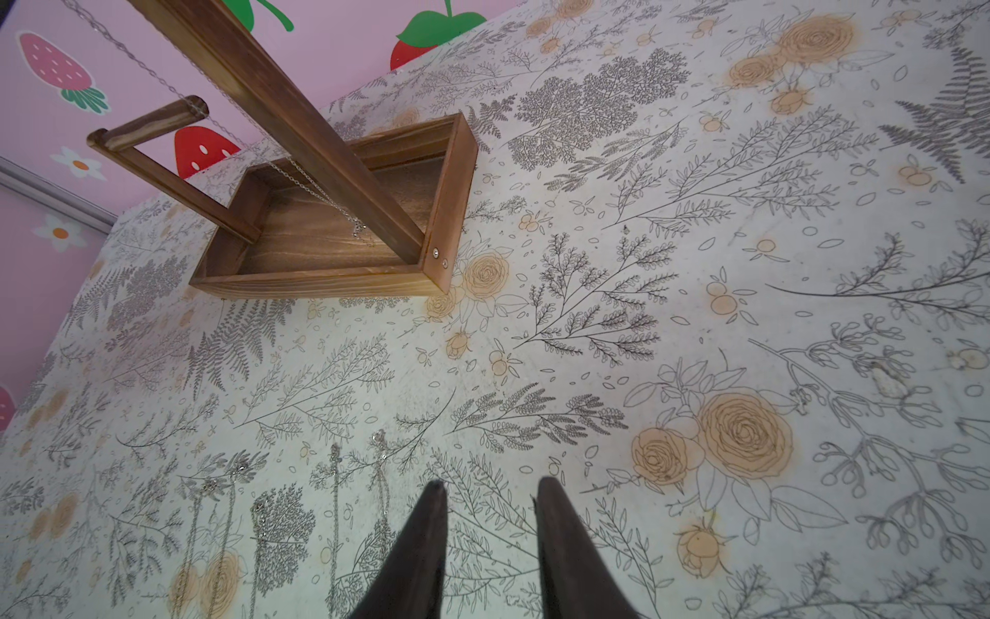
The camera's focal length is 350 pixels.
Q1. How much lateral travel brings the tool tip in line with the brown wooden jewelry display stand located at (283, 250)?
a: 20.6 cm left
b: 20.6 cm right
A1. a

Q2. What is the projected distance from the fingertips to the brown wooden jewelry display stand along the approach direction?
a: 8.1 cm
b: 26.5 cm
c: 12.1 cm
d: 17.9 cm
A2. b

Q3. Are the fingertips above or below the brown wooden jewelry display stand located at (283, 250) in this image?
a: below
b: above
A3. a

